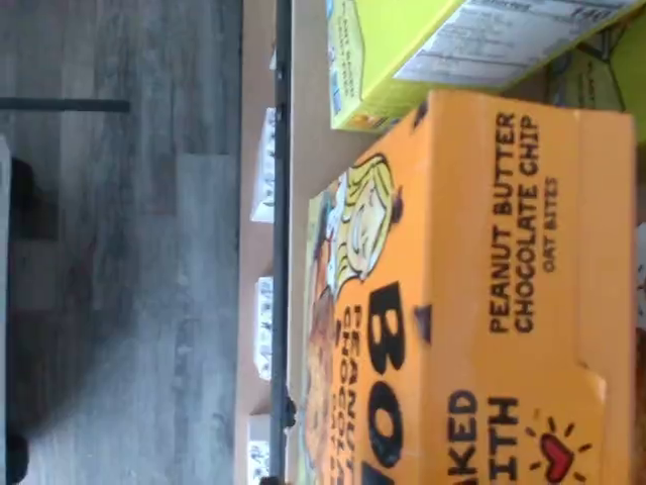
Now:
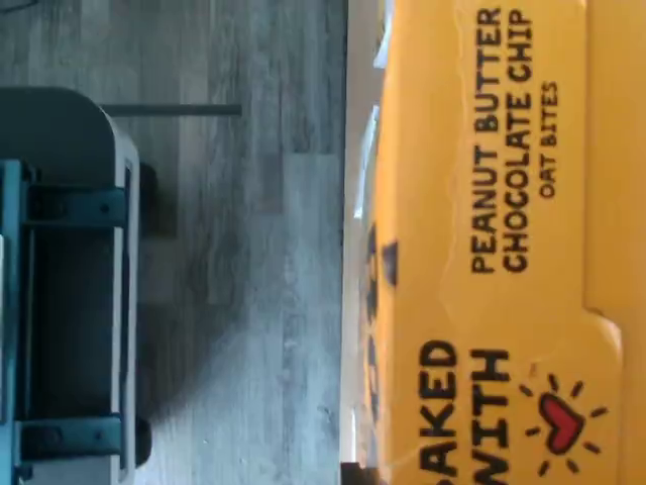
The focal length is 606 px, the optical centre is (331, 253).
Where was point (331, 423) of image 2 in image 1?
[227, 432]
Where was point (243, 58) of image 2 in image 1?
[133, 52]
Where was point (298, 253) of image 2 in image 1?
[192, 256]
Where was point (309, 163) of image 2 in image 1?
[204, 163]
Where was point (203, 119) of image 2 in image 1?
[88, 114]
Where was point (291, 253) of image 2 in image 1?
[184, 256]
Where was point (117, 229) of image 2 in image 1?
out of view
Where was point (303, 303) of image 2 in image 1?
[197, 308]
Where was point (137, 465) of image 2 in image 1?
[11, 482]
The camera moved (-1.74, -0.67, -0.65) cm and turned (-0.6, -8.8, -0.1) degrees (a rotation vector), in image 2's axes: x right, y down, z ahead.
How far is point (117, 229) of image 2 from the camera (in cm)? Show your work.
Match in image 1: out of view, so can't triangulate
Estimated depth ≈ 68.3 cm
